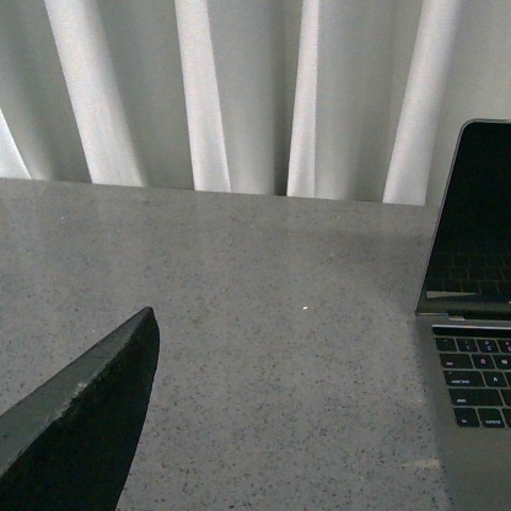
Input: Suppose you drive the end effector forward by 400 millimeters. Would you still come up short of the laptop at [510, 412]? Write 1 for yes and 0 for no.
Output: 0
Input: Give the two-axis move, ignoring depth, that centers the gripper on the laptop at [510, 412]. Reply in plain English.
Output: The lateral and vertical move bringing the gripper in line with the laptop at [510, 412] is 145 millimeters right and 247 millimeters down.
